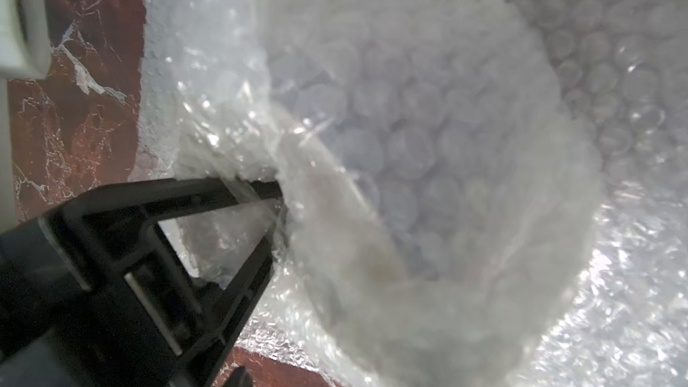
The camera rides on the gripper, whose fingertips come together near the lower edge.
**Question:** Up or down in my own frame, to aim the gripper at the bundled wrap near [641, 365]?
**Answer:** down

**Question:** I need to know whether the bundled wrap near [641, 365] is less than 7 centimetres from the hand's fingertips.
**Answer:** no

